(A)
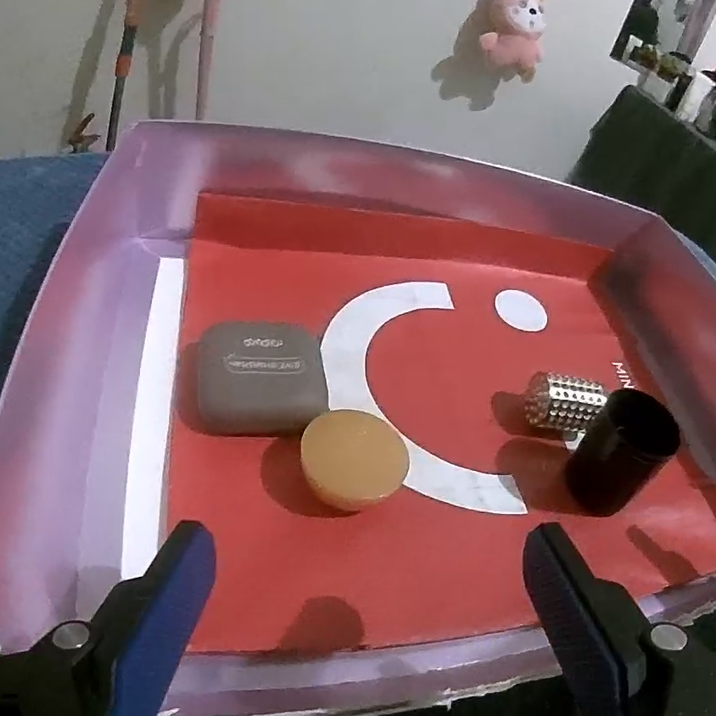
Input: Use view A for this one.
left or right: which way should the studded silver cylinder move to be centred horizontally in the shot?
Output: Left.
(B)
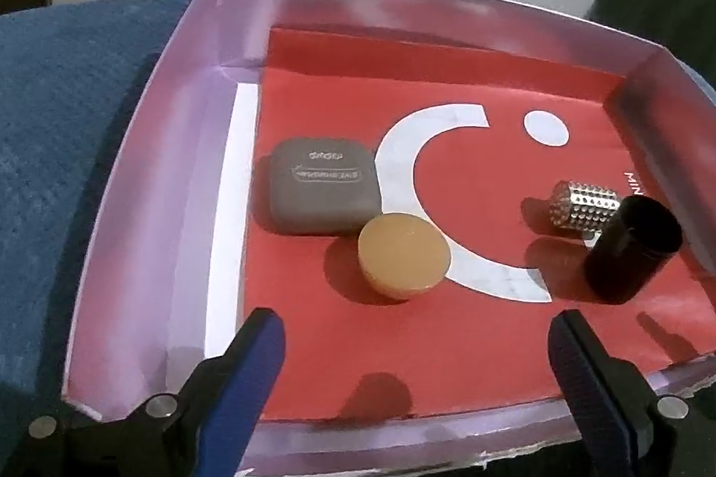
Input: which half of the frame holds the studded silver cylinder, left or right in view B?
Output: Right.
